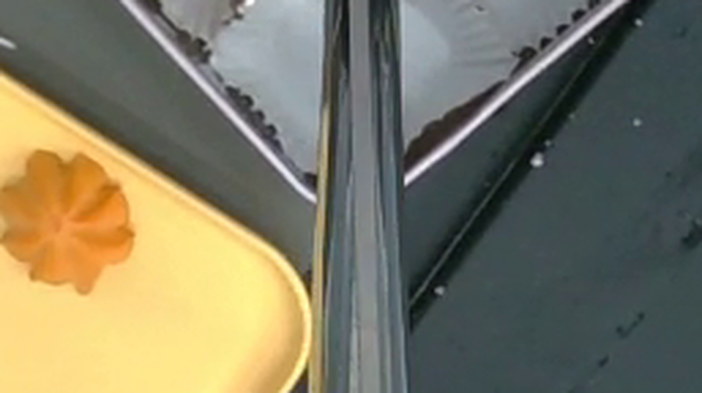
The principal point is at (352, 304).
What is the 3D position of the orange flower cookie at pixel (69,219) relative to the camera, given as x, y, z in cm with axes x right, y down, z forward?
(-8.8, -2.6, 33.1)
